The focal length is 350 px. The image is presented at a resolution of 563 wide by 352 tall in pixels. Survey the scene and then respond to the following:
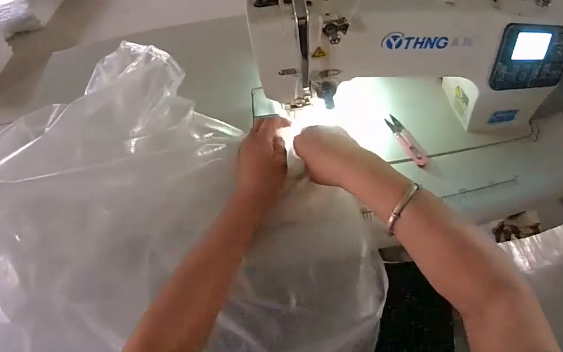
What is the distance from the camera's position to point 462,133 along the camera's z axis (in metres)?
0.48

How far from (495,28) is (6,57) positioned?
261.4 centimetres

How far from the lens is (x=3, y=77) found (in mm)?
1713

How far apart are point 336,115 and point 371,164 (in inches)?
6.43

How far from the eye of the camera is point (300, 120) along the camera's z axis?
52.0 centimetres

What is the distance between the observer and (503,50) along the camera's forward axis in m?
0.34

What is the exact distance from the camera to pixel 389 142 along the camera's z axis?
48.9 cm

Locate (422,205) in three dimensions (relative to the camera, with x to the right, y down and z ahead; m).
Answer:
(0.141, 0.033, 0.333)

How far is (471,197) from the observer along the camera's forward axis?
0.44 metres

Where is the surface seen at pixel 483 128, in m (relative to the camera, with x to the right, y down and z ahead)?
(0.318, -0.063, 0.482)

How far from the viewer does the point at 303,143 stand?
0.44 meters

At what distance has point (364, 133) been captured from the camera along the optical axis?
0.50 m

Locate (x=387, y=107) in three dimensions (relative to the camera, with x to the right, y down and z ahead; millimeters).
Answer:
(168, -104, 531)

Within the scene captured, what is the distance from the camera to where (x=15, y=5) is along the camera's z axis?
170.7 cm
